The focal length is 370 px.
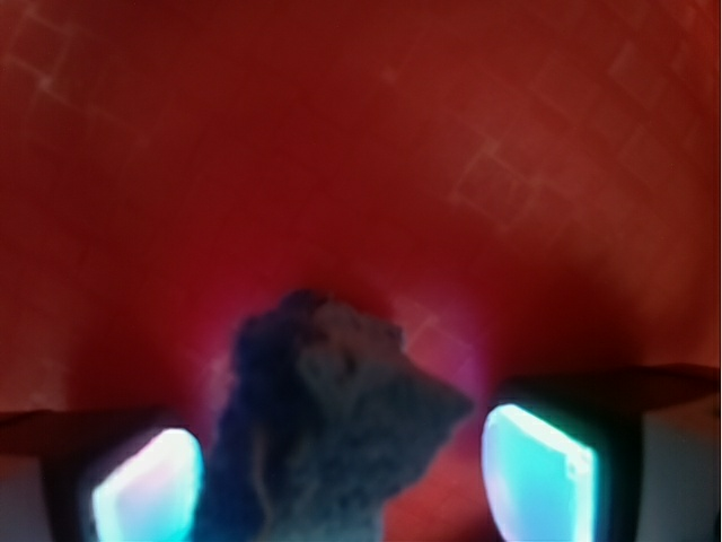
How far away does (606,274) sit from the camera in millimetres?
65

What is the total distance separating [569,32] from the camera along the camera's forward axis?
5.4cm

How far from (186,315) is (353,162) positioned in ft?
0.127

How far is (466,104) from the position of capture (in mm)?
58

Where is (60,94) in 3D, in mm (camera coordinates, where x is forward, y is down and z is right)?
(54, -29, -45)

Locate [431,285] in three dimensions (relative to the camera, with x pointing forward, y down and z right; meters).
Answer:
(0.066, 0.002, 0.016)

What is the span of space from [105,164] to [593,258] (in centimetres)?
8.5

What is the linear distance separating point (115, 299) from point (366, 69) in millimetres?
57

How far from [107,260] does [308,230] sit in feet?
0.113

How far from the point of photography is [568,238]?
0.064 m

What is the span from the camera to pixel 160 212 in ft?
0.199

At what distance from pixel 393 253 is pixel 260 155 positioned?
0.090 ft

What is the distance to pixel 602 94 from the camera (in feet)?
0.186

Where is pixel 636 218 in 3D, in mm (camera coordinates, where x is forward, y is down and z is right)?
(62, -10, 52)

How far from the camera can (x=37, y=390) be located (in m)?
0.065

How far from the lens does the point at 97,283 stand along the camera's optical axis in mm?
62

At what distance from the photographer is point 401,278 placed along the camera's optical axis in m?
0.066
